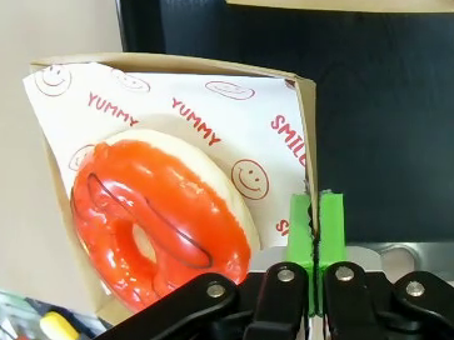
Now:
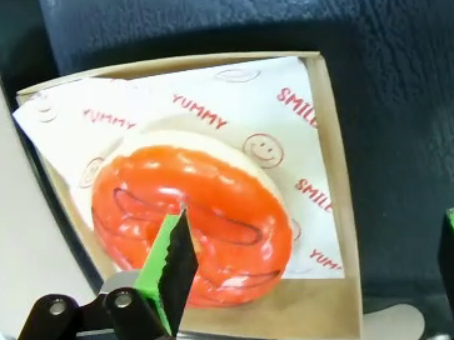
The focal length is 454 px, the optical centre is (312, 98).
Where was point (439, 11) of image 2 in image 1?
[432, 38]
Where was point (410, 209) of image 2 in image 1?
[408, 171]
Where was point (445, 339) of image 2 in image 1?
hidden
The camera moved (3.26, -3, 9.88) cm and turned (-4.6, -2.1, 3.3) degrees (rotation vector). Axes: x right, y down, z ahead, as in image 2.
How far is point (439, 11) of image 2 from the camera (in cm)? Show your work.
Same point in image 1: (432, 38)
Lens distortion: too large to triangulate
Depth ≈ 16.3 cm
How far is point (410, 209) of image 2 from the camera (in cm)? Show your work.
Same point in image 1: (408, 171)
Lens distortion: small
With the camera's turn undone = (408, 171) rotated by (4.6, 2.1, -3.3) degrees = (428, 128)
Parallax in y = 128 − 209 = -81 px
Pixels from centre = 128 − 98 = 30 px
Depth = (focal length × move down − pixels from centre × move ahead) / parallax = (454 × (-3) − 30 × 9.88) / (-81) = (-1362 − 296.4) / (-81) = -1658.4 / (-81) = 20.5 cm
